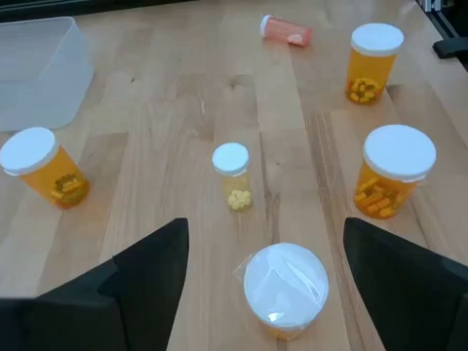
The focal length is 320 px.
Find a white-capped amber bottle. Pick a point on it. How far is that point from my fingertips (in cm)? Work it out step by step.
Where the fingertips would meet: pixel (268, 233), depth ≈ 11.0 cm
White-capped amber bottle: pixel (286, 291), depth ≈ 16.4 cm
Ahead = object depth − fingertip depth = 16.4 − 11.0 = 5.4 cm
Right of the fingertips ≈ 1.4 cm
Down from the fingertips ≈ 3.9 cm
Straight-line distance = √(ahead² + right² + down²) = √(5.4² + 1.4² + 3.9²) = 6.8 cm
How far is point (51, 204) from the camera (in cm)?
29.5
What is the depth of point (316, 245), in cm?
24.5
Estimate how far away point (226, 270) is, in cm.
24.1
